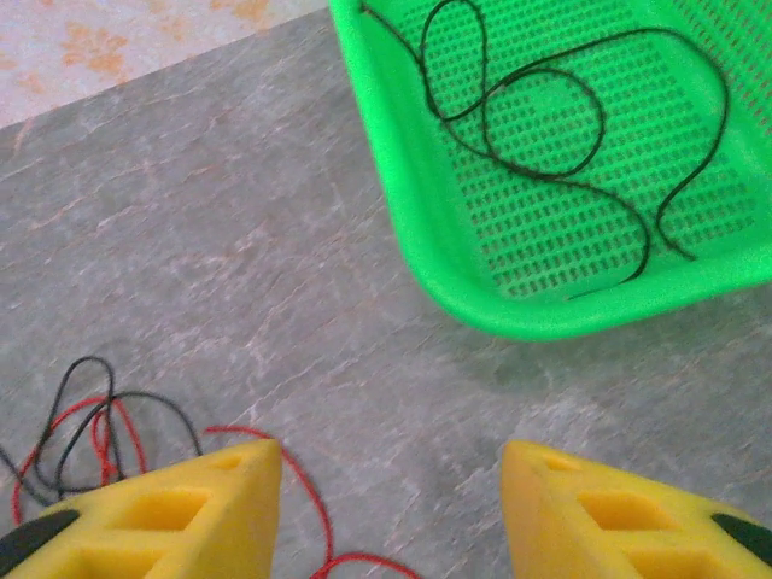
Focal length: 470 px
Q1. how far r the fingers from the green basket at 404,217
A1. 151 mm.

